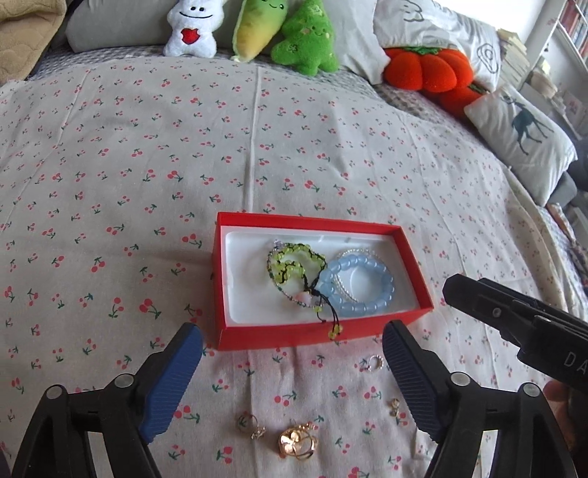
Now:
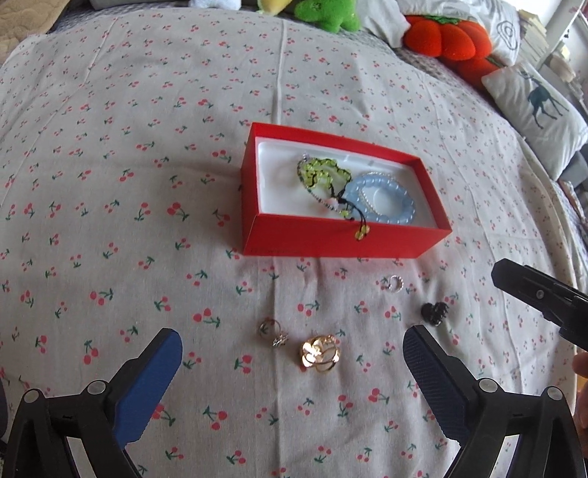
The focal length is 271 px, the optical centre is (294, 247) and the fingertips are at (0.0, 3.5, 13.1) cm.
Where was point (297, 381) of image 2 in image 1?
[277, 467]
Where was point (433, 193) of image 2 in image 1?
[414, 265]
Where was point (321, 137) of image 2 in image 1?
[293, 220]
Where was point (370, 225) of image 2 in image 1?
[344, 323]
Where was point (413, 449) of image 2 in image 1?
out of view
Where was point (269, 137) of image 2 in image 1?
[237, 226]
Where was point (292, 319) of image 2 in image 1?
[270, 411]
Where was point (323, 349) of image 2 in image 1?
[301, 437]
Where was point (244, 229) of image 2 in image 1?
[217, 325]
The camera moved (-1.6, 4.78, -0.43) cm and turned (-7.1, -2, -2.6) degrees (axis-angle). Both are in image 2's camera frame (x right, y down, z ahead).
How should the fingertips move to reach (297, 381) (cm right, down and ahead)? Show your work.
In image 1: (277, 467)
Lens distortion: too large to triangulate
Depth ≈ 17.5 cm
Right of the camera ≈ 0.2 cm
Down from the camera ≈ 9.5 cm
From the fingertips = (right, down, depth) - fingertips = (0.2, 9.5, 17.5) - (0.0, 3.5, 13.1) = (0.2, 6.0, 4.4) cm
If I closed now, would that point be between the fingertips? no
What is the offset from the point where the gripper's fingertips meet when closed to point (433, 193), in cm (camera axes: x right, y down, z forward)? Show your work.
In image 1: (414, 265)
Lens distortion: too large to triangulate
Depth ≈ 24.1 cm
Right of the camera ≈ 13.9 cm
Down from the camera ≈ -5.4 cm
From the fingertips = (right, down, depth) - fingertips = (13.9, -5.4, 24.1) - (0.0, 3.5, 13.1) = (13.9, -8.9, 11.0) cm
If I closed now, would that point be between the fingertips? no
